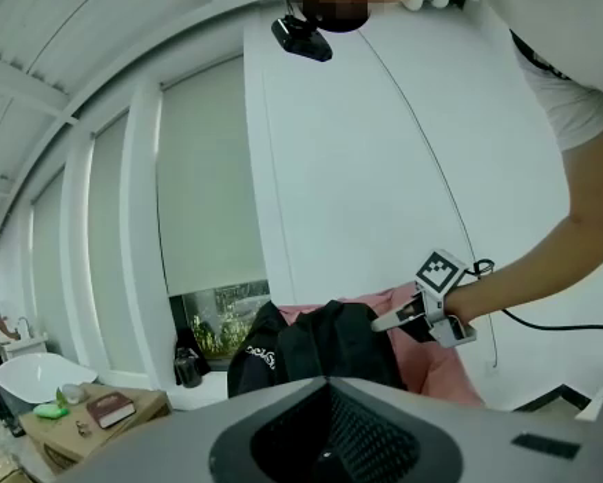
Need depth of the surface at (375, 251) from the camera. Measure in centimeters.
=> 83.6 centimeters
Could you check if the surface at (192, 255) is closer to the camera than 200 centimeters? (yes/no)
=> yes
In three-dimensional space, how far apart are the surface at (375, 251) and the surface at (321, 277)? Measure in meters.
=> 0.254 meters
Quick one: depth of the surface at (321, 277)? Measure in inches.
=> 34.1 inches
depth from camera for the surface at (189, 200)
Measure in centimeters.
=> 126.8 centimeters
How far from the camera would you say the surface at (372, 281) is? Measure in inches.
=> 32.6 inches
